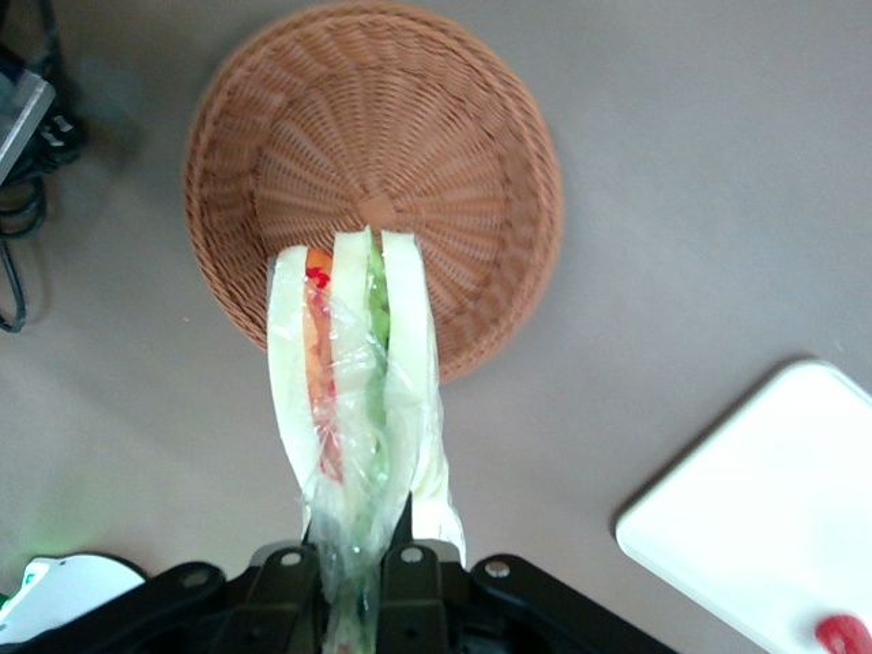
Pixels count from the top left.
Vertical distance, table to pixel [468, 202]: 0.016 metres.
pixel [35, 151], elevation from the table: 0.035 metres.
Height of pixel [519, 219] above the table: 0.031 metres.
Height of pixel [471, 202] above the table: 0.016 metres.
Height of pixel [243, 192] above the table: 0.017 metres.
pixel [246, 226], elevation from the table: 0.016 metres.
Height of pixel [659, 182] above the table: 0.000 metres.
